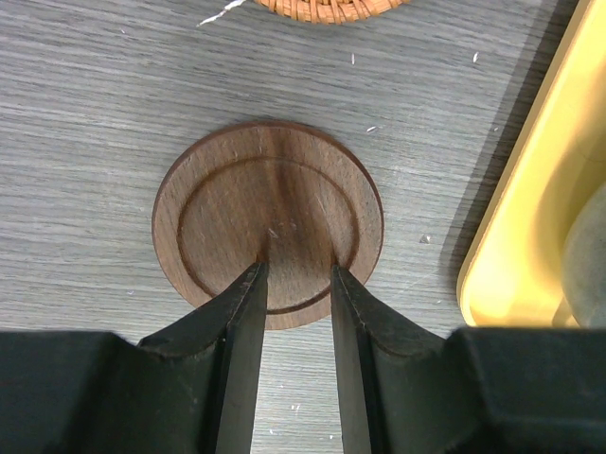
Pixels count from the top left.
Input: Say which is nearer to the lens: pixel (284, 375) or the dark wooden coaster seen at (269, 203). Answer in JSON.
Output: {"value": "dark wooden coaster seen at (269, 203)"}
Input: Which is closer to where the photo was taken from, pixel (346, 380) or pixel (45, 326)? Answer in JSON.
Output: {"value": "pixel (346, 380)"}
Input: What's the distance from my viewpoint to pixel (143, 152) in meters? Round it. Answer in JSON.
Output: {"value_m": 0.13}
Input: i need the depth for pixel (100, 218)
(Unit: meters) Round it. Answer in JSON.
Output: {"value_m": 0.14}
